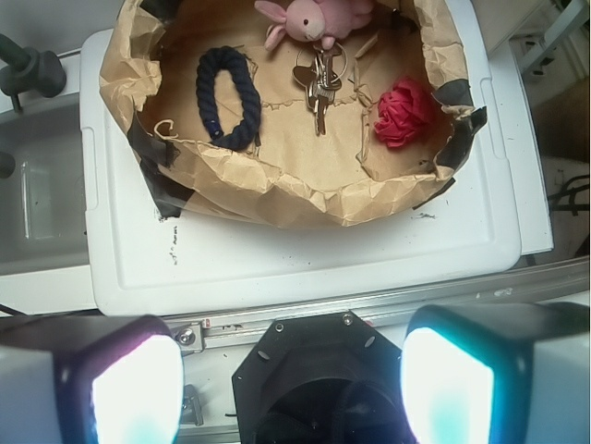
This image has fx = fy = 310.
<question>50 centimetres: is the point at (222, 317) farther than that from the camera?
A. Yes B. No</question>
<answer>B</answer>
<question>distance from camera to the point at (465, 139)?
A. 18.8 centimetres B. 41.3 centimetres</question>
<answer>A</answer>
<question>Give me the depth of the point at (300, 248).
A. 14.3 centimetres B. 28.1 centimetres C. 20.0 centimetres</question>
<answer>B</answer>
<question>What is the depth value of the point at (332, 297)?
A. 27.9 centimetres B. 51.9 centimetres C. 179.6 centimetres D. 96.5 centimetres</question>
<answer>A</answer>
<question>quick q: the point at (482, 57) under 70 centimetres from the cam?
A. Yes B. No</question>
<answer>A</answer>
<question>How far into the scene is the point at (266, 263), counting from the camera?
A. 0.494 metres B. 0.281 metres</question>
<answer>B</answer>
